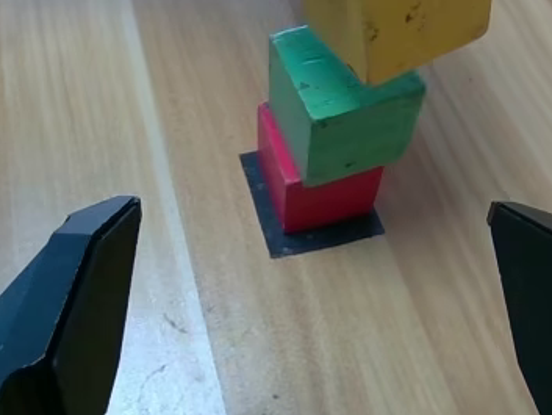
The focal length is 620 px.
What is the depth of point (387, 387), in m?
0.225
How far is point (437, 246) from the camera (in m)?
0.256
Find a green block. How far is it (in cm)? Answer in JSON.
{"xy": [341, 107], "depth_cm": 19.3}
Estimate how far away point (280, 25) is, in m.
0.325
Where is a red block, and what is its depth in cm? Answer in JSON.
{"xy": [313, 193], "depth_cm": 23.6}
